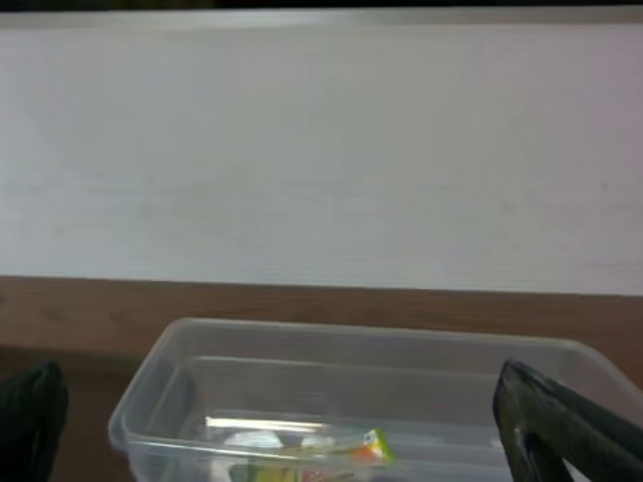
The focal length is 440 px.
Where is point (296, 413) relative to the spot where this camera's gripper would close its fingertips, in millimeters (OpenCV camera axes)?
(-12, 116, 285)

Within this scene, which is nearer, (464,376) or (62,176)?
(464,376)

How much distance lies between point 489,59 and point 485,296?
321 millimetres

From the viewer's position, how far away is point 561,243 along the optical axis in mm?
650

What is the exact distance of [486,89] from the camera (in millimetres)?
577

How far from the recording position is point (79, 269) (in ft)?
2.056

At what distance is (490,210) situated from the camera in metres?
0.629

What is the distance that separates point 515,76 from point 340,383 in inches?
17.68

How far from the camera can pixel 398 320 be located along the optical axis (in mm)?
571

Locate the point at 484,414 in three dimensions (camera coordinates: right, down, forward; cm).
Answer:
(13.3, 14.3, 37.3)

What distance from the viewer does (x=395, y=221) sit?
62.7cm

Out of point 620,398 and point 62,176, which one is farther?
point 62,176

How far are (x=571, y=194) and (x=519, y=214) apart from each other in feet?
0.235

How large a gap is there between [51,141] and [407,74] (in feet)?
1.605

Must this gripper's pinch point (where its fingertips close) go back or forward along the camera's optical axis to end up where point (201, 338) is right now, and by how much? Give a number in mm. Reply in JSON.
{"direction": "forward", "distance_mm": 247}

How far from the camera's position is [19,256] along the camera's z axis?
2.024 ft

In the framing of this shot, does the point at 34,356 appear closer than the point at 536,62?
Yes

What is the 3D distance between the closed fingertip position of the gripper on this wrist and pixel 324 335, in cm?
25.2

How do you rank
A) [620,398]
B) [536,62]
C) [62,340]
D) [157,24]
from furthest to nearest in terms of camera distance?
1. [536,62]
2. [157,24]
3. [62,340]
4. [620,398]

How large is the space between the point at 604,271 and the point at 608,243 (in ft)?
0.141

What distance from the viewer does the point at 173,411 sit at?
1.037 ft

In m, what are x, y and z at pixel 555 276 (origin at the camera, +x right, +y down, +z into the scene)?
(0.336, 0.051, 0.667)

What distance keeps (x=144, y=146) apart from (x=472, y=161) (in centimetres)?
44.6

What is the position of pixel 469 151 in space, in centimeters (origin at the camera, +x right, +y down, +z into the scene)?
(19.5, -11.9, 60.2)

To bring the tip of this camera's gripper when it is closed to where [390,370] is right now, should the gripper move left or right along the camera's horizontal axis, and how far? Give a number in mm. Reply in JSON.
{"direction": "right", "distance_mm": 65}

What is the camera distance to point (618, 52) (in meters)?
0.573

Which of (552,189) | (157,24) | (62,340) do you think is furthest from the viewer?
(552,189)
